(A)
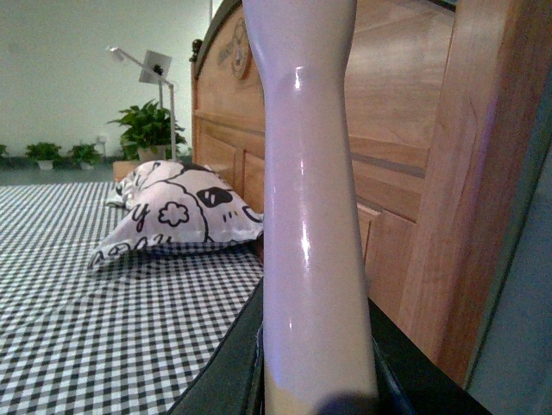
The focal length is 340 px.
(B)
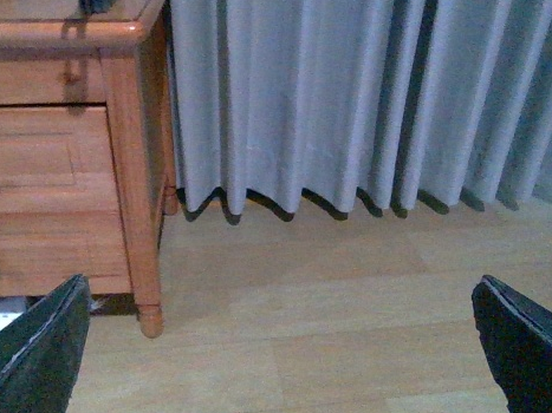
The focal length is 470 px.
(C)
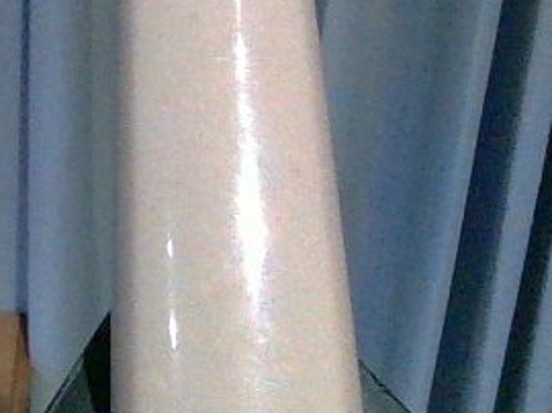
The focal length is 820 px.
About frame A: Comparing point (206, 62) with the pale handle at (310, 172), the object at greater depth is point (206, 62).
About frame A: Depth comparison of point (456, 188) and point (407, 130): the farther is point (407, 130).
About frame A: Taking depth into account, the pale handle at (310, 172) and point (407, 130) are 36.5 centimetres apart.
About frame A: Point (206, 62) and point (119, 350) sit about 111.4 centimetres from each other.
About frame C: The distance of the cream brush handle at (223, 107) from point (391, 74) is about 70.9 centimetres.
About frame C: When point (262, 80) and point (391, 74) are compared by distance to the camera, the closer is point (262, 80).
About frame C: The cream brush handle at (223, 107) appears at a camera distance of 8.2 centimetres.
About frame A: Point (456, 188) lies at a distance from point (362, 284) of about 29.5 centimetres.
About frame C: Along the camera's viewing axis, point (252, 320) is 7.6 centimetres out.
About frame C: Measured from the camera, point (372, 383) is 8.9 centimetres away.
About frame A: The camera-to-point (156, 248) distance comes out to 84.3 centimetres.
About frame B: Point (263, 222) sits 109.0 centimetres from the camera.
